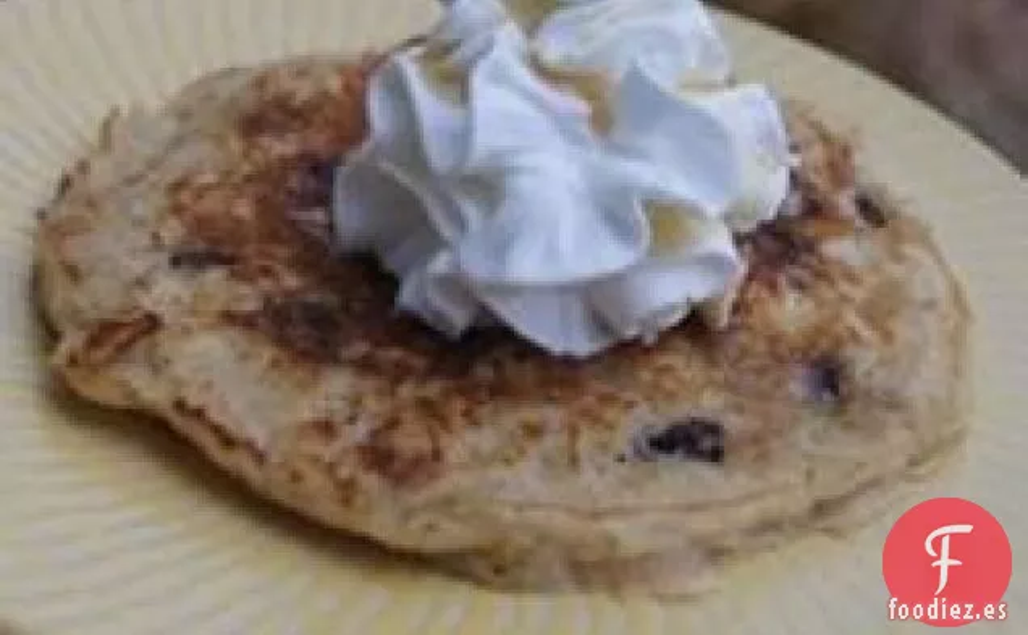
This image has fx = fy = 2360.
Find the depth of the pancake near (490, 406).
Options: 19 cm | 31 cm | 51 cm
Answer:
31 cm
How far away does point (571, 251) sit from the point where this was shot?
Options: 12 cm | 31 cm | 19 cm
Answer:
31 cm
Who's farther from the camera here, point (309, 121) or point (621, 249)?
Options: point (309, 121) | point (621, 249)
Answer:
point (309, 121)
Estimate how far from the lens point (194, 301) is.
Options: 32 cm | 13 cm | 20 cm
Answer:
32 cm
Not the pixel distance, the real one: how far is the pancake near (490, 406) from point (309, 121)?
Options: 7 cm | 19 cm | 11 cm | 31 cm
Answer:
7 cm
